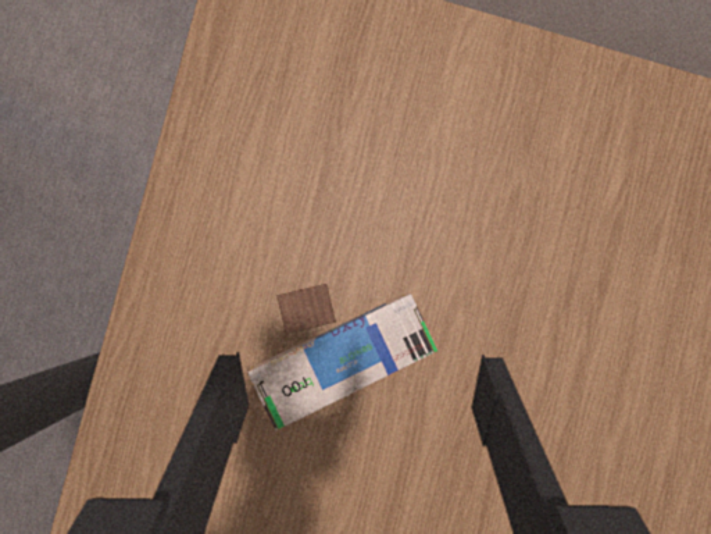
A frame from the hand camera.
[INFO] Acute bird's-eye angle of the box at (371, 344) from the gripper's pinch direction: 26 degrees
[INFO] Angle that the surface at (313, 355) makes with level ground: 0 degrees
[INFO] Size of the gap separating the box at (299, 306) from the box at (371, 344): 6 mm
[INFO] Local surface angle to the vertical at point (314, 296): 90 degrees
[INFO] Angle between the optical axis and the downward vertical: 3 degrees
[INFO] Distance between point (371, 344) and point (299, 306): 92 mm
